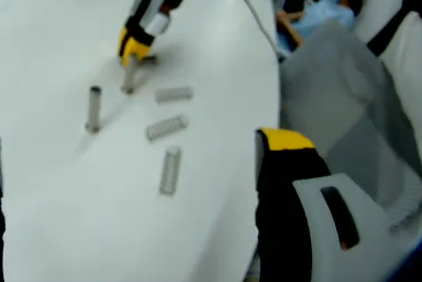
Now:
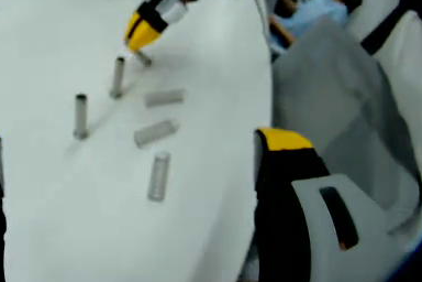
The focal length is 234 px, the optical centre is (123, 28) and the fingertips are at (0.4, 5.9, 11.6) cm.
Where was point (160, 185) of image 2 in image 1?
[171, 180]
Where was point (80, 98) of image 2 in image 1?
[94, 90]
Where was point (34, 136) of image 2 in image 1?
[40, 132]
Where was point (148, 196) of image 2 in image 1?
[159, 190]
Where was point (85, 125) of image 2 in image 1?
[97, 118]
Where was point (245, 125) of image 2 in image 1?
[252, 122]
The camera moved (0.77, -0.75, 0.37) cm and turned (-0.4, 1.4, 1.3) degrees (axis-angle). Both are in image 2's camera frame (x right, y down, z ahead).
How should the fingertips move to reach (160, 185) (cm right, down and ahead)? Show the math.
In image 1: (171, 180)
Lens distortion: too large to triangulate
Depth ≈ 18.4 cm
Right of the camera ≈ 3.5 cm
Down from the camera ≈ 15.0 cm
Offset = (right, down, depth) − fingertips = (3.5, 15.0, 18.4) − (0.4, 5.9, 11.6) = (3.1, 9.1, 6.8) cm
Between the fingers? no
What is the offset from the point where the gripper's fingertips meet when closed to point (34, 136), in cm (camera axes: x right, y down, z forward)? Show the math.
In image 1: (40, 132)
Lens distortion: too large to triangulate
Depth ≈ 21.8 cm
Right of the camera ≈ -9.5 cm
Down from the camera ≈ 11.5 cm
Offset = (right, down, depth) − fingertips = (-9.5, 11.5, 21.8) − (0.4, 5.9, 11.6) = (-9.9, 5.6, 10.2) cm
Between the fingers? no
